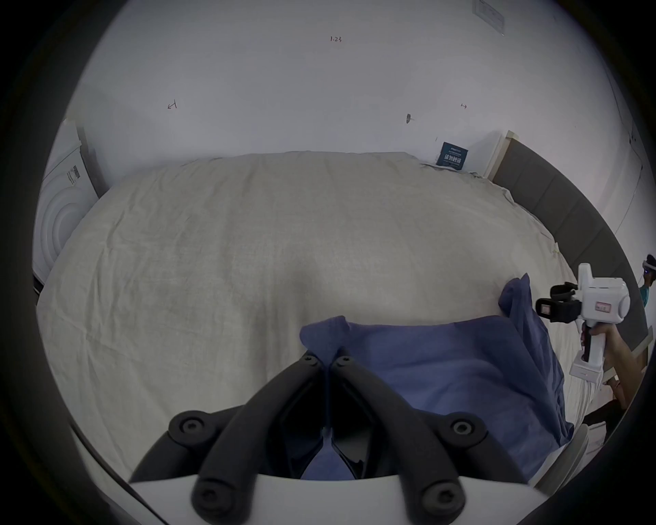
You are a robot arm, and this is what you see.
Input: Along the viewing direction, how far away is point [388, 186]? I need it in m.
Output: about 0.494 meters
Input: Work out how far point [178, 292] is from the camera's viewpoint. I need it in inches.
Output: about 9.4 inches
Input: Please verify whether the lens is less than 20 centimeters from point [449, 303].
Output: no
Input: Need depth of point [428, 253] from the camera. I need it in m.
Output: about 0.340 meters
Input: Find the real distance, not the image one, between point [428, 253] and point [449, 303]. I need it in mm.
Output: about 107 millimeters
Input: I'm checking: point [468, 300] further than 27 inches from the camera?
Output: no
